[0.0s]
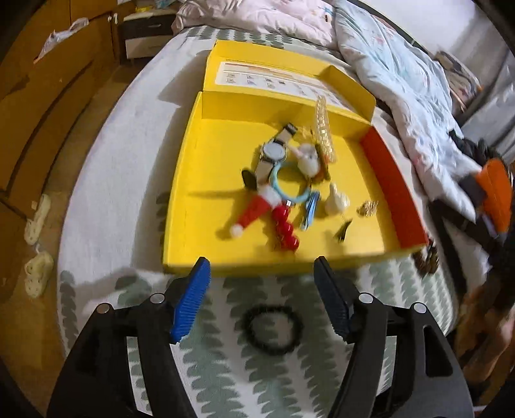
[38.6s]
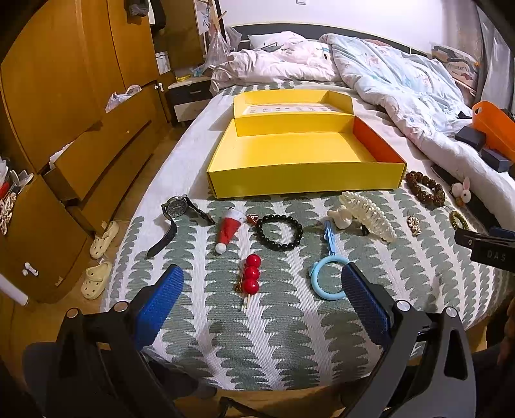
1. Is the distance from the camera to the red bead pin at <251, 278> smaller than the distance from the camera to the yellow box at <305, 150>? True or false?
true
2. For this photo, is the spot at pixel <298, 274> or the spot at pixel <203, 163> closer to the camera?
spot at pixel <298, 274>
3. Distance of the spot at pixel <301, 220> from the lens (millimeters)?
292
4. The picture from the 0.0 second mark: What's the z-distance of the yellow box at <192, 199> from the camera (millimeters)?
226
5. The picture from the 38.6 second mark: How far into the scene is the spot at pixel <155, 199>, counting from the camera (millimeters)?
360
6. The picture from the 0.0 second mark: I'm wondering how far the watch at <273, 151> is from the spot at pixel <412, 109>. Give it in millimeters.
502
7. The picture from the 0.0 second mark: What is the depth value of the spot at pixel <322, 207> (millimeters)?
255
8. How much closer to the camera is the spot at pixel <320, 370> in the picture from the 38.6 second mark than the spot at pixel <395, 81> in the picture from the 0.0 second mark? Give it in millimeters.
457
